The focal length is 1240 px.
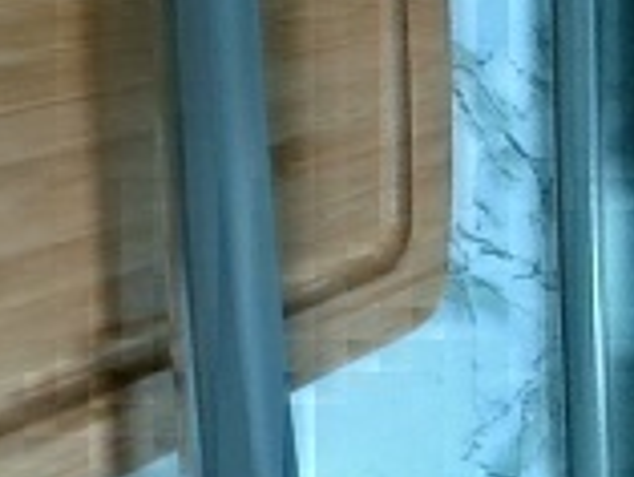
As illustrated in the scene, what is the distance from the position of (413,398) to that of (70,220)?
5.20 inches

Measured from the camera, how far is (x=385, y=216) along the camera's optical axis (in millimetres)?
258

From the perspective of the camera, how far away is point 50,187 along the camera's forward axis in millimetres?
188

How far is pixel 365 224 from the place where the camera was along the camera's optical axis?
0.252 m

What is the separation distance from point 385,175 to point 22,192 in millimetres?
94

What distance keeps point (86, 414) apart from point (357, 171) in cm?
8.1

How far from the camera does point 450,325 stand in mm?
314

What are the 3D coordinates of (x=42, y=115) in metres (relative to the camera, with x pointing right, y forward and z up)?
(-0.042, 0.187, 0.019)

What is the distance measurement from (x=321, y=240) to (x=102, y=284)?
0.057 m

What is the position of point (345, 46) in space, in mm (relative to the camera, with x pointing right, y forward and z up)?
(6, 246, 38)

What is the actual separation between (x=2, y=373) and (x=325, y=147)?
8.5 cm

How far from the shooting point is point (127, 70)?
0.656 feet

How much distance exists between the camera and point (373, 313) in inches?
10.00

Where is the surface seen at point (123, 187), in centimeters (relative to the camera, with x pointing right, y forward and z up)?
(-3.1, 20.0, 0.8)

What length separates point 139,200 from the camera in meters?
0.203

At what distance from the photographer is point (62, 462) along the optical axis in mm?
192

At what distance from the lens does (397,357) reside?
0.297 m

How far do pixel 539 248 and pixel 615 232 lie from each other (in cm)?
2.0
